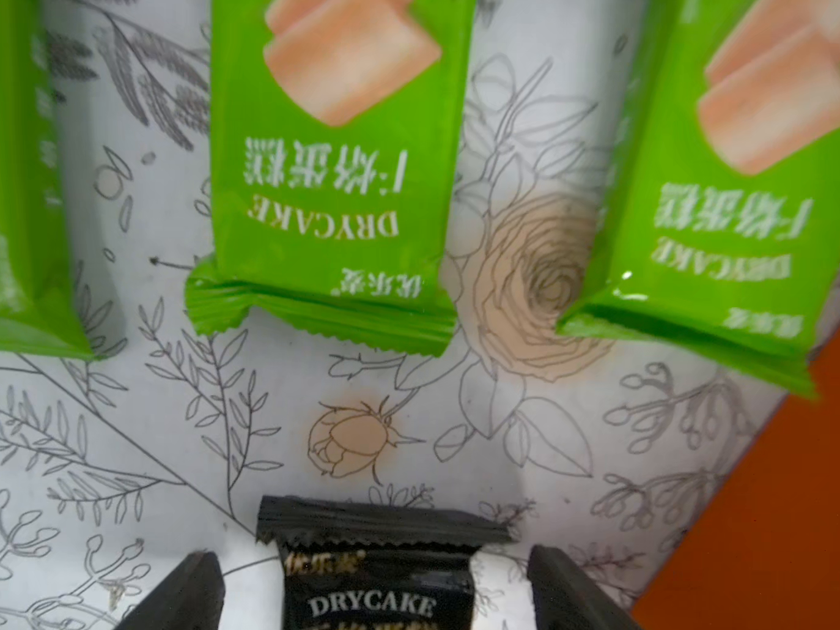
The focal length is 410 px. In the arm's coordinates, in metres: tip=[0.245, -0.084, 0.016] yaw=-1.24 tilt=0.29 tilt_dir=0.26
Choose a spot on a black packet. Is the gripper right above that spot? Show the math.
Black packet: pixel (377, 619)
Spot straight below the gripper: (364, 565)
Gap right in the picture ≈ 0.003 m
Gap up in the picture ≈ -0.010 m
Picture right, in the arm's axes = (cos(yaw), sin(yaw)) = (cos(-1.24), sin(-1.24)) = (0.325, -0.946)
Picture up, in the arm's axes = (-sin(yaw), cos(yaw)) = (0.946, 0.325)
Move = gap right × picture right + gap up × picture up = 0.003 × (0.325, -0.946) + (-0.010) × (0.946, 0.325) = (-0.008, -0.006) m
New position = tip + move = (0.245, -0.084) + (-0.008, -0.006) = (0.237, -0.090) m
Length of the move = √((-0.008)² + (-0.006)²) = 0.010 m
Lined up (within 0.02 m)? 0.010 < 0.02, so yes
